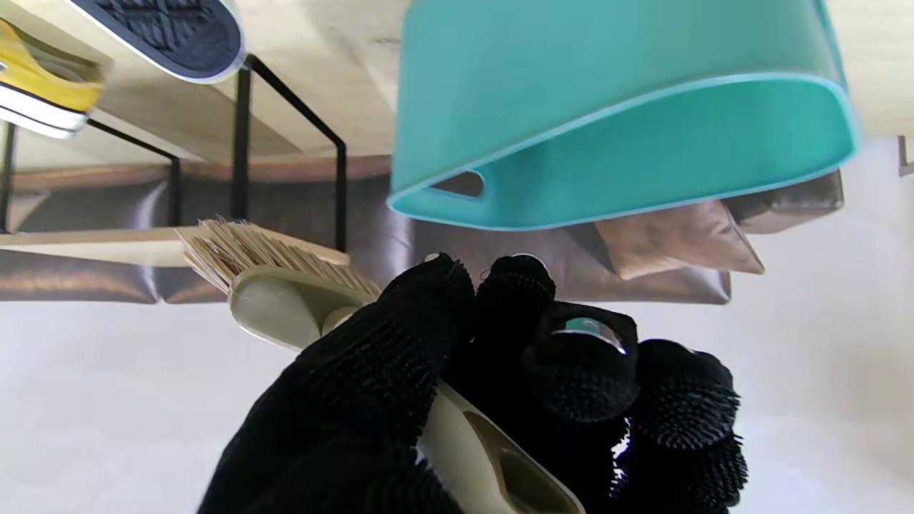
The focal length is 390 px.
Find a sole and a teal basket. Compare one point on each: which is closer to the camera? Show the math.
Sole: at (182, 33), depth ≈ 22.8 cm
Teal basket: at (620, 108), depth ≈ 14.1 cm
Compare the depths: 14.1 < 22.8
Closer: teal basket
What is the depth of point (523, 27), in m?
0.179
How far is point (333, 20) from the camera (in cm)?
30.4
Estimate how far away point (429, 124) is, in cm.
23.4
